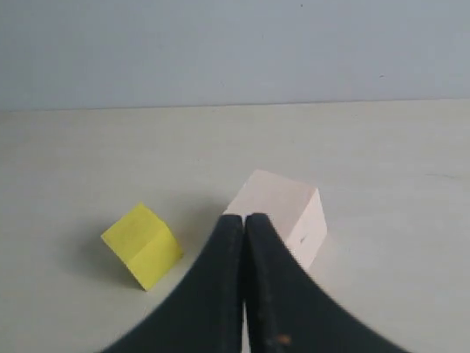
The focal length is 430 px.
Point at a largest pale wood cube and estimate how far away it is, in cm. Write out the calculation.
Location: (290, 202)
Edges: (245, 182), (325, 238)
Span in the image = √((325 − 245)² + (238 − 182)²) = 98 px
True span ≈ 11.0 cm
Depth = focal length × true span / span in the image = 430 × 11.0 / 98 = 48.3 cm
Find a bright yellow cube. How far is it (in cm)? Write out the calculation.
Location: (139, 238)
Edges: (122, 218), (167, 270)
Span in the image = √((167 − 122)² + (270 − 218)²) = 69 px
True span ≈ 8.2 cm
Depth = focal length × true span / span in the image = 430 × 8.2 / 69 = 51.1 cm
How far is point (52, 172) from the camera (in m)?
0.726
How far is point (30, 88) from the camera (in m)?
0.864
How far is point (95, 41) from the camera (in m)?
0.726
